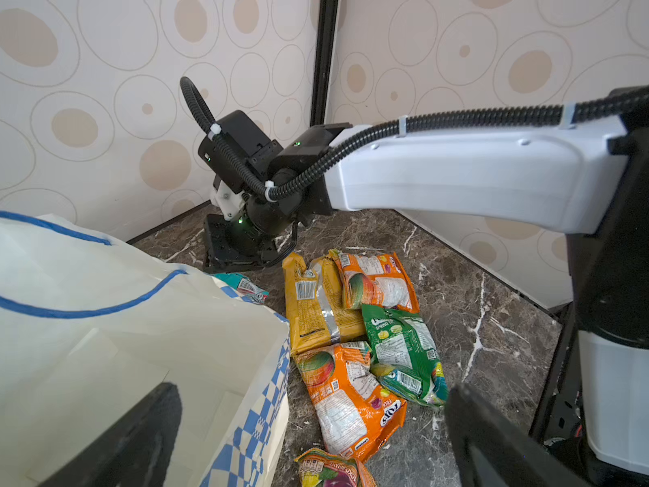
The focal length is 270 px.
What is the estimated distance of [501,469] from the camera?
72 millimetres

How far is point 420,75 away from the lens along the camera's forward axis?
576 millimetres

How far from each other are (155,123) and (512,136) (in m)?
0.559

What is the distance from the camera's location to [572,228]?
17.3cm

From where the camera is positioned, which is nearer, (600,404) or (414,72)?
(600,404)

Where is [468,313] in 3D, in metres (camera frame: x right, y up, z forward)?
(0.276, -0.126, 0.536)

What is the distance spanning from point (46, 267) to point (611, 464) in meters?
0.534

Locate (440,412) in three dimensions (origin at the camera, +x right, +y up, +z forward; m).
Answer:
(0.174, -0.240, 0.420)

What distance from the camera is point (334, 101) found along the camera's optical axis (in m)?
0.749

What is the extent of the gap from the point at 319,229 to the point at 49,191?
0.485 metres

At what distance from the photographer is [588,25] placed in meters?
0.399

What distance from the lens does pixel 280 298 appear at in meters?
0.505

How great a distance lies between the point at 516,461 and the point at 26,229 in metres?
0.320

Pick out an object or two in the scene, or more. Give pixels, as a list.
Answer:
- blue handle (33,309)

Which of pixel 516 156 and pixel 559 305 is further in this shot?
pixel 559 305

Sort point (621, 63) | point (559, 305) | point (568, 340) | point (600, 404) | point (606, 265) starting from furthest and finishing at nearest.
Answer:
point (559, 305), point (568, 340), point (621, 63), point (600, 404), point (606, 265)

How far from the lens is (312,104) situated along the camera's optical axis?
0.769 metres

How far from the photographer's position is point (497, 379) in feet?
1.520
